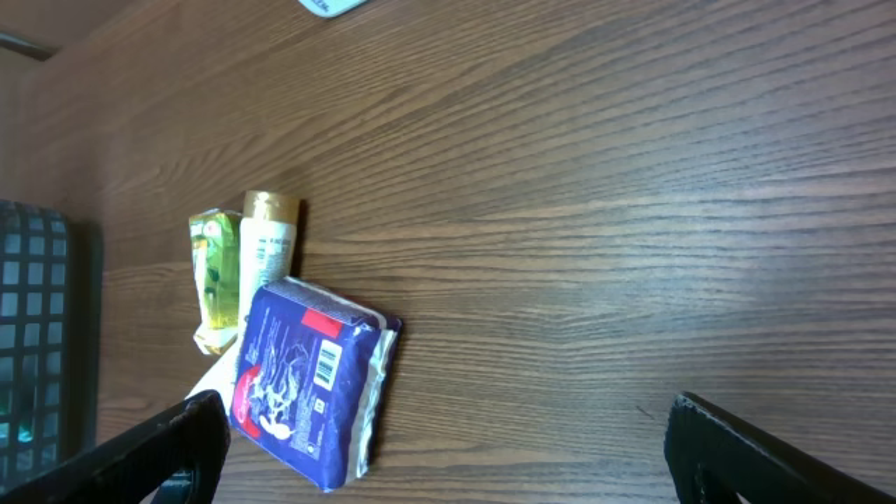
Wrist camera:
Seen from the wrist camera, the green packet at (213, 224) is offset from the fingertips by 8.6 in left.
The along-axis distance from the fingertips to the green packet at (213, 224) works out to 12.7 in.
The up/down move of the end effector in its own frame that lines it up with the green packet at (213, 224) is 3.3 in down.
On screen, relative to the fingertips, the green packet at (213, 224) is higher.
